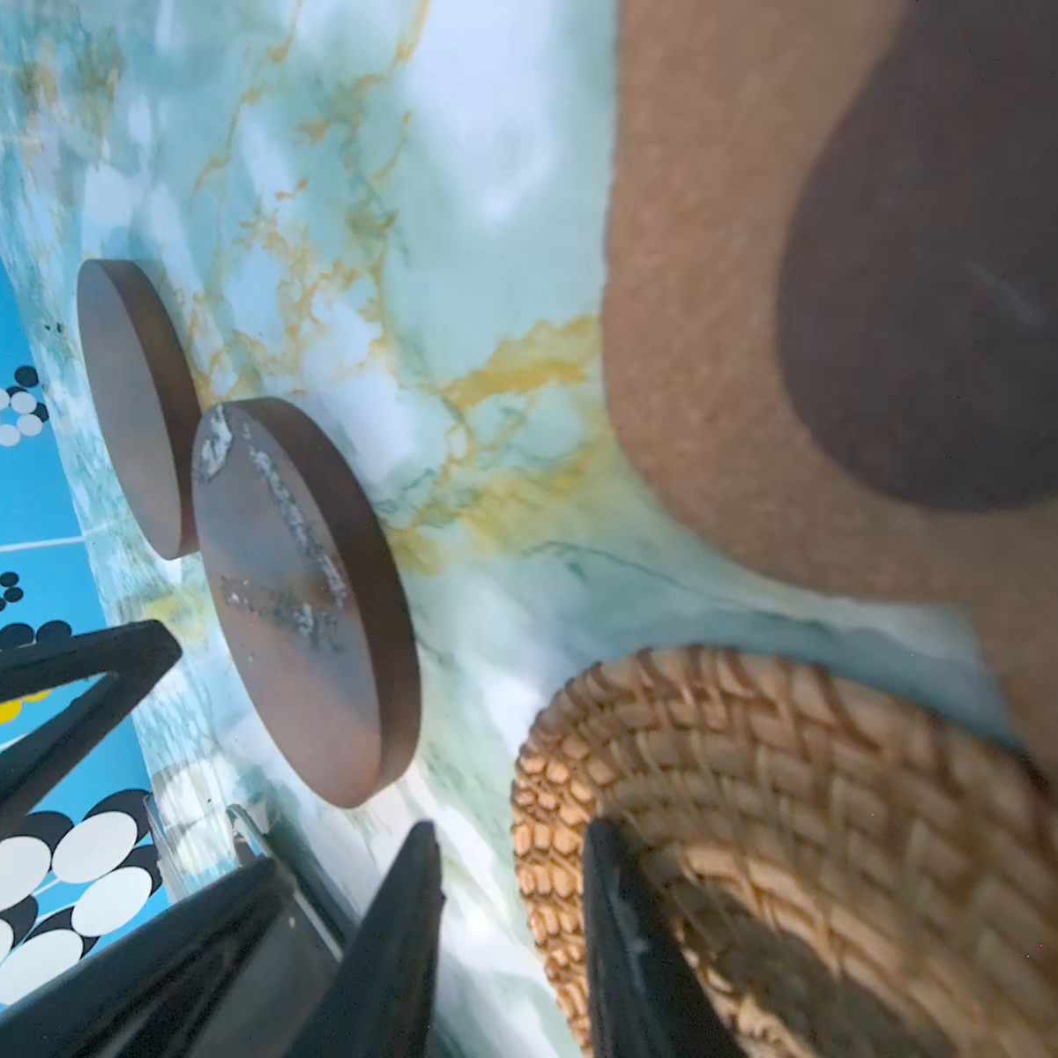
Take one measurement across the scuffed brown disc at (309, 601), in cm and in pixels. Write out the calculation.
Physical size: about 9.5 cm
Opposite edges: (238, 401), (377, 790)
Size in the image = sqrt((377 - 238)^2 + (790 - 401)^2) = 413 px
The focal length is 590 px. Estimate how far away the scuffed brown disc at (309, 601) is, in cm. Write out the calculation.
Distance = focal length * physical size / size in the image = 590 * 9.5 / 413 = 13.6 cm
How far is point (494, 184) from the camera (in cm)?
8.4
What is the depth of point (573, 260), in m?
0.078
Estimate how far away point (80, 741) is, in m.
0.158
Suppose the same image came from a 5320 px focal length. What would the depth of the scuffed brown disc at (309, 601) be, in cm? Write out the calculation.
Distance = focal length * physical size / size in the image = 5320 * 9.5 / 413 = 122.4 cm
